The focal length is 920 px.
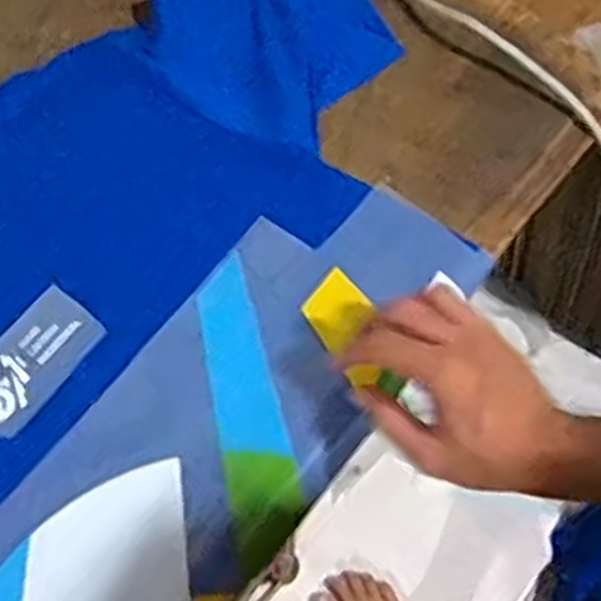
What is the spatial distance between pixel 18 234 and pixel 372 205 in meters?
0.26

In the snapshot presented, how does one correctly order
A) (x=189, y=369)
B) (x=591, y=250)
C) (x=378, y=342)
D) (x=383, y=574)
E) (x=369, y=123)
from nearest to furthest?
1. (x=378, y=342)
2. (x=189, y=369)
3. (x=369, y=123)
4. (x=591, y=250)
5. (x=383, y=574)

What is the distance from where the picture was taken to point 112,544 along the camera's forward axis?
0.59m

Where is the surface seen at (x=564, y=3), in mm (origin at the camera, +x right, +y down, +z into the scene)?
(216, -243, 747)

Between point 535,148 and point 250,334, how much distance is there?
0.874 feet

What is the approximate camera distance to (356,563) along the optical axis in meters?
1.39

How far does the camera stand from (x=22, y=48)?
0.74m

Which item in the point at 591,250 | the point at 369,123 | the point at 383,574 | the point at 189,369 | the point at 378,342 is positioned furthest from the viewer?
the point at 383,574

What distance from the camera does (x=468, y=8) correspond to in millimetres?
762

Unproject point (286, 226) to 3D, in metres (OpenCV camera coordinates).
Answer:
(-0.010, -0.054, 0.667)

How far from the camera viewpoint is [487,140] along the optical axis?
0.70 m

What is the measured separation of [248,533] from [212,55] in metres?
0.37

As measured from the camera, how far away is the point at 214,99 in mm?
702

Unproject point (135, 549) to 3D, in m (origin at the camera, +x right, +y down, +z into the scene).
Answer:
(-0.107, 0.161, 0.597)

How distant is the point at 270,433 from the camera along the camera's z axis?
0.61m

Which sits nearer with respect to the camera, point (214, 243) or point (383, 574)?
point (214, 243)

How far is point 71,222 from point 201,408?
177 mm

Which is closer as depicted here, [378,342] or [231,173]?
[378,342]

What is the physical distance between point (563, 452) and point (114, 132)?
1.325ft

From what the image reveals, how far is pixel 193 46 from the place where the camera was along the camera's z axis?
28.34 inches

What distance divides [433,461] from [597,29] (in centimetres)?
39.9

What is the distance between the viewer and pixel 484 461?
1.754ft

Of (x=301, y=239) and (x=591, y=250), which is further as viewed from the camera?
(x=591, y=250)
